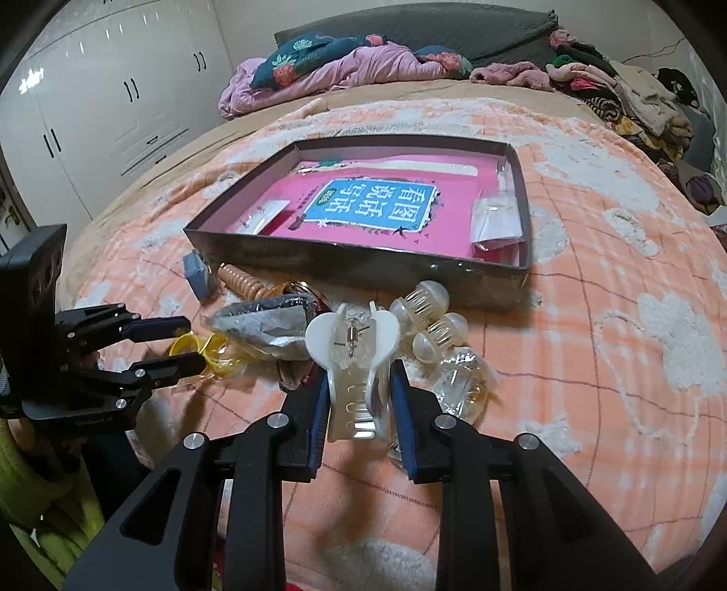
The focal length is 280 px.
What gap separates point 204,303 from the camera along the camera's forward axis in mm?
223

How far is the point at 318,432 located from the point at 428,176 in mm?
290

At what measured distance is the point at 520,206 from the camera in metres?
0.19

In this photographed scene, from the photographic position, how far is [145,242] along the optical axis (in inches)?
13.31

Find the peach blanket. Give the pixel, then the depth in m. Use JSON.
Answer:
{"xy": [591, 328], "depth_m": 0.135}

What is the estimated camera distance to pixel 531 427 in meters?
0.11

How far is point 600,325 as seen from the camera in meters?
0.13

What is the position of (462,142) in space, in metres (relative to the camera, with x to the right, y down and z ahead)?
(0.122, -0.188, 0.283)

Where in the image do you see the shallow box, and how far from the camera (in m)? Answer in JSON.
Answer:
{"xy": [364, 268], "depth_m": 0.180}

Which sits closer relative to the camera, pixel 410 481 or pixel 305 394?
pixel 305 394

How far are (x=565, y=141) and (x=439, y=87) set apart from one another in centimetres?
76.8

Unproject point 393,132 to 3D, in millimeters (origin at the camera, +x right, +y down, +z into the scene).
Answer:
(57, -294, 427)

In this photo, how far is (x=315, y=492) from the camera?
121 mm

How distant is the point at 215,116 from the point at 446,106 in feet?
8.31

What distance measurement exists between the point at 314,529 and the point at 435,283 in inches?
6.15

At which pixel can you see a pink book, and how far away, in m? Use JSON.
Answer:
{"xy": [377, 209], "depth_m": 0.252}

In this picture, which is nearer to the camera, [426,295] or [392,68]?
[426,295]

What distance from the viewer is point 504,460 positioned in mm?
61

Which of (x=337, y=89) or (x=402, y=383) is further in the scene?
(x=337, y=89)

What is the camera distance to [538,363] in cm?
13.6
